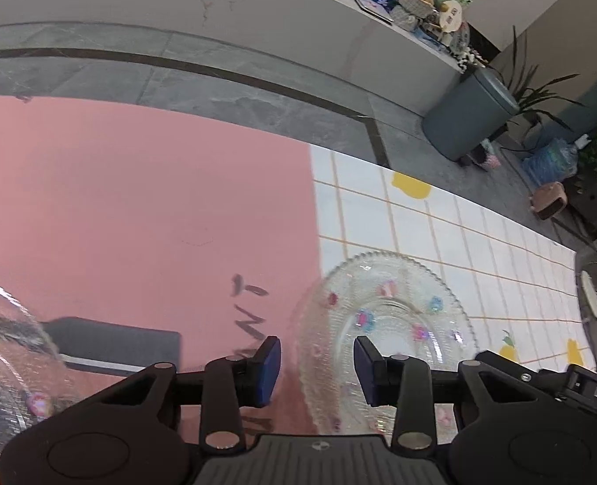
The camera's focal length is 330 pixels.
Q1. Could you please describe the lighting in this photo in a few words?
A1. Fairly even indoor lighting

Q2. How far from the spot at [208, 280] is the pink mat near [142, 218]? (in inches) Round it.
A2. 2 inches

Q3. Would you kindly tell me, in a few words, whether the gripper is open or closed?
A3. The gripper is open

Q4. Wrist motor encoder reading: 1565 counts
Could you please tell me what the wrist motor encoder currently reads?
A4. The wrist motor encoder reads 1565 counts.

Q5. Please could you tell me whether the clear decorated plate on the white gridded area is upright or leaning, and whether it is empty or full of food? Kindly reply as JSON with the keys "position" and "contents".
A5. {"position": "upright", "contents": "empty"}

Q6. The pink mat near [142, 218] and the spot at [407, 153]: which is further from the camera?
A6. the spot at [407, 153]

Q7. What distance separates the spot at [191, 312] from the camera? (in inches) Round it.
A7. 6 inches

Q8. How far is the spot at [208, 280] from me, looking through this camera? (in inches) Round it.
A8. 7 inches

